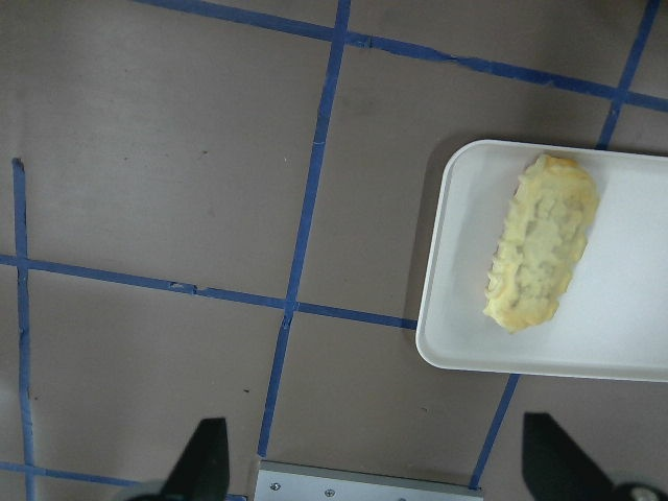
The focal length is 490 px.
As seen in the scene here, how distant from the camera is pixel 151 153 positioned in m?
0.406

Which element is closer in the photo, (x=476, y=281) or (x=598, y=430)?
(x=476, y=281)

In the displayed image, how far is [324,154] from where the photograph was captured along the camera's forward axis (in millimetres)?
410

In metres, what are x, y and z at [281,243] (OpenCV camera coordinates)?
(-0.049, -0.006, 0.436)

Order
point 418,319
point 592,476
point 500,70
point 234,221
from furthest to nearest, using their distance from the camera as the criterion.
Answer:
point 418,319, point 234,221, point 500,70, point 592,476

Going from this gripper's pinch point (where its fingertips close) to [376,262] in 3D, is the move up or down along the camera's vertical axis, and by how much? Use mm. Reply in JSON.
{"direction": "up", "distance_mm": 47}

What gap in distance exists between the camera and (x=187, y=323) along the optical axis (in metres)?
0.461

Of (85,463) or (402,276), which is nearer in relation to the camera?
(402,276)

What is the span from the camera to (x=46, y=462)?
0.515 m

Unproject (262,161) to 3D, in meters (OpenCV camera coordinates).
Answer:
(-0.062, -0.076, 0.410)

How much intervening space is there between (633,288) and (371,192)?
0.881 feet

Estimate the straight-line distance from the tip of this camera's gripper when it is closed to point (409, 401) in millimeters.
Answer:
358

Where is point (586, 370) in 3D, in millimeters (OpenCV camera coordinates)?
(252, 121, 489)

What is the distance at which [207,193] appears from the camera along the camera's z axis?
16.48 inches

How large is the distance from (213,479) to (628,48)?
434 millimetres

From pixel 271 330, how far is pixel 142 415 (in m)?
0.168

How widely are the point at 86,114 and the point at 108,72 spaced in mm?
39

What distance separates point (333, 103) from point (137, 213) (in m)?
0.194

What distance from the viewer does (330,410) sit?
1.639 ft

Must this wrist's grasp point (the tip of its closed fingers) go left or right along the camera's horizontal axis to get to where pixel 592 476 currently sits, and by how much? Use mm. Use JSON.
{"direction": "right", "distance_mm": 47}

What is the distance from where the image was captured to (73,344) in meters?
0.467

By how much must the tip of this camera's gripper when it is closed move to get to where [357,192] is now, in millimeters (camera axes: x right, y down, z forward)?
(7, -108, 262)

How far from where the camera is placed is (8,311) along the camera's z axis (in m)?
0.453

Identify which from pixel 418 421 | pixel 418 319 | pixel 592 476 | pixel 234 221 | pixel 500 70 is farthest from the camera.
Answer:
pixel 418 421

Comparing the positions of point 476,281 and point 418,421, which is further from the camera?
point 418,421

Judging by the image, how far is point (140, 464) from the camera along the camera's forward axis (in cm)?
51.8

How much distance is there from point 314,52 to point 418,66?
0.083 m
